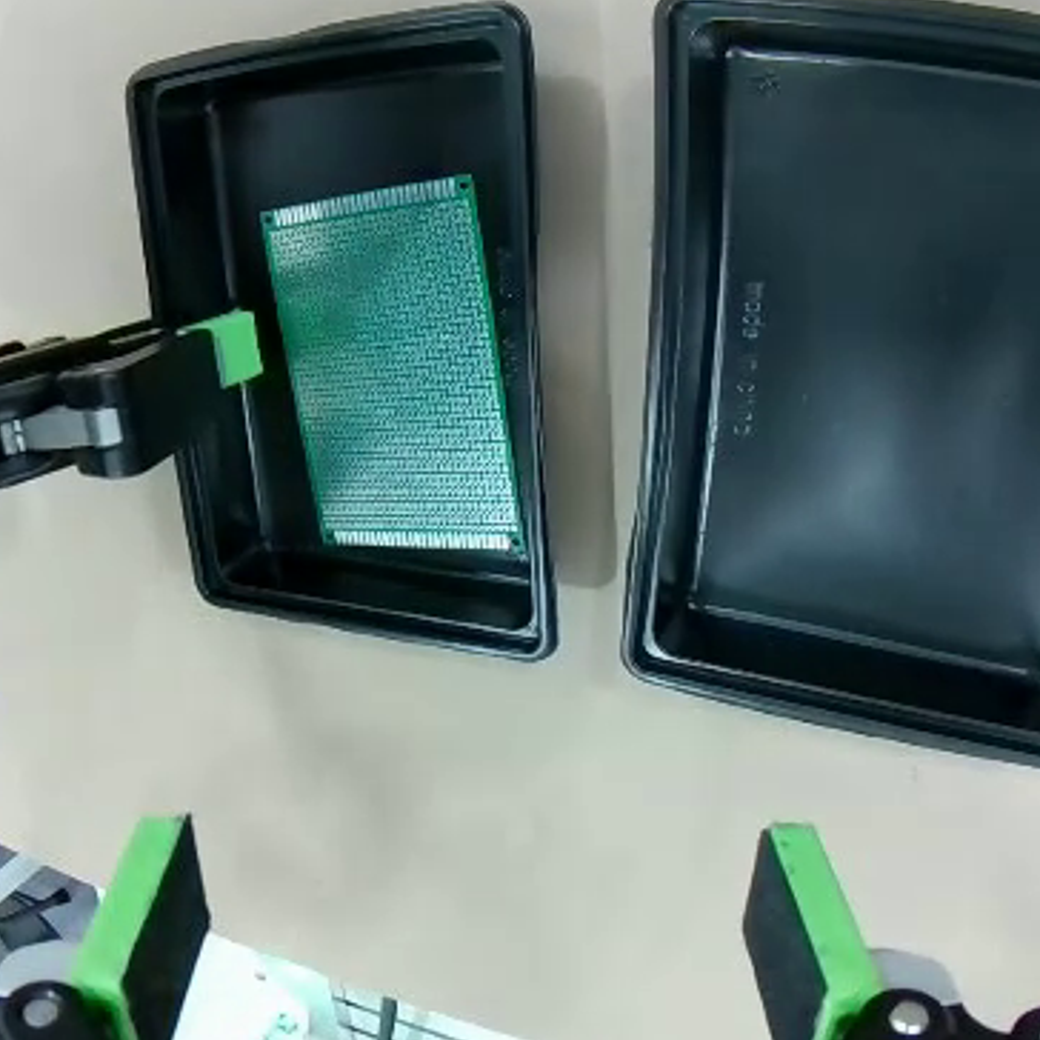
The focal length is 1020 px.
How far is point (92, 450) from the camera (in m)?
0.246
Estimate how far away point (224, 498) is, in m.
0.363
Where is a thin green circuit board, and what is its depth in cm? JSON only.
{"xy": [375, 272], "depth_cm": 31.9}
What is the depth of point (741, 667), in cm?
28.6
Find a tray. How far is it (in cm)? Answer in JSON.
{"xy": [938, 210], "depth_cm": 23.6}
